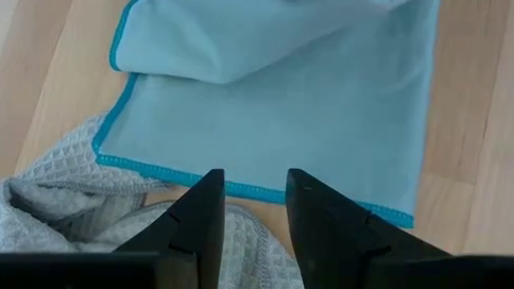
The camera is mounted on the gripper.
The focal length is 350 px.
Prompt: Please estimate the fingertips' distance from the light grey towel @ 64,208. Tell me briefly.
Response: 141 millimeters, roughly.

Prompt: Which way and how far, on each of its three axes, should the hand travel to reach the blue towel @ 278,81? Tell me briefly.
Response: 25 millimeters to the right, 11 millimeters up and 118 millimeters forward in the gripper frame.

